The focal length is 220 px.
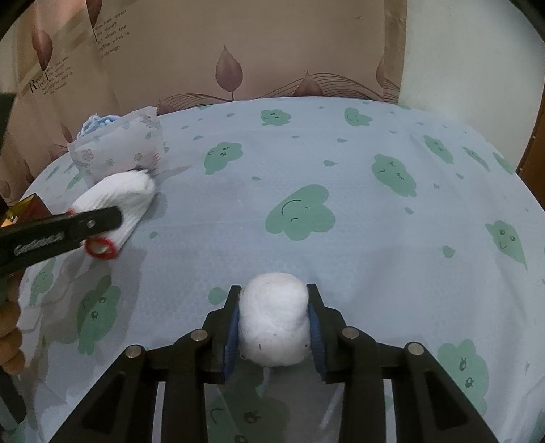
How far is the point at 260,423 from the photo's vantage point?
0.240 ft

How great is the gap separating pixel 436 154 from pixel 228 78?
360 mm

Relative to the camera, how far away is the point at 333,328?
79 mm

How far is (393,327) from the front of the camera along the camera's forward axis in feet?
0.330

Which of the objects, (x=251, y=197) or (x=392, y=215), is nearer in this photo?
(x=392, y=215)

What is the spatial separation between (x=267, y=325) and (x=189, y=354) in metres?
0.036

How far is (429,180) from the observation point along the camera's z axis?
0.187 metres

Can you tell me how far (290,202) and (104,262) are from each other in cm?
16.6

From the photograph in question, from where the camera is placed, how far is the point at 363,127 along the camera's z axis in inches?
10.51

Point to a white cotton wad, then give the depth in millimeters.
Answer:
(273, 319), 88 millimeters

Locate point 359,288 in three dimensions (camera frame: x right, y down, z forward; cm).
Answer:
(5.1, 3.9, 12.0)

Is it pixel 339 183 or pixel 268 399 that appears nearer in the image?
pixel 268 399

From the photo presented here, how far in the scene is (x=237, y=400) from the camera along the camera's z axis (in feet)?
0.271

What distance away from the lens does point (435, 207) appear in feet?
0.524

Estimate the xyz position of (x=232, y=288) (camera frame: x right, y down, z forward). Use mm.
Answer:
(-21, 34, 109)

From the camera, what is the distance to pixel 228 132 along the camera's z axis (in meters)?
0.279

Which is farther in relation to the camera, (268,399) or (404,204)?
(404,204)

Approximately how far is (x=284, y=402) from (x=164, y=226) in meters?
0.154
